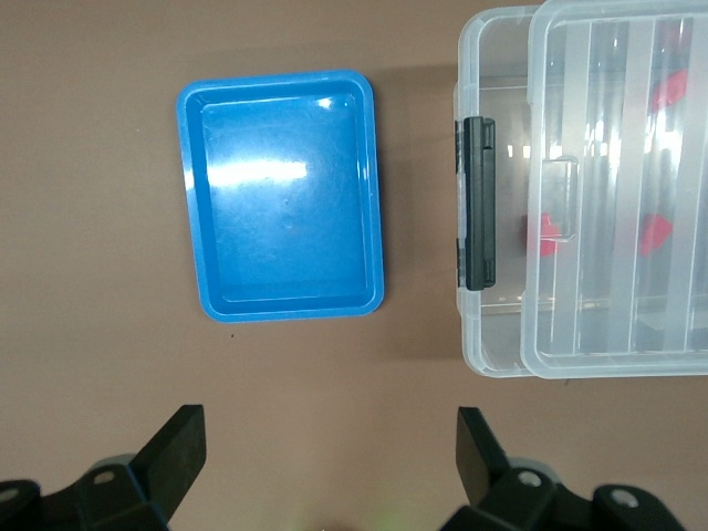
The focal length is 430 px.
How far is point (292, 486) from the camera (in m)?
0.69
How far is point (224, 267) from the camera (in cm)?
63.0
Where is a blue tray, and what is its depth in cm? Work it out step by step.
Pixel: (279, 148)
Endpoints: (273, 76), (288, 318)
Size in pixels = sqrt((288 - 273)^2 + (318 - 76)^2) = 242 px
Actual size ≈ 32.8 cm
Distance = focal length * actual size / size in pixels = 430 * 32.8 / 242 = 58.3 cm
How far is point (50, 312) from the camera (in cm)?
64.5
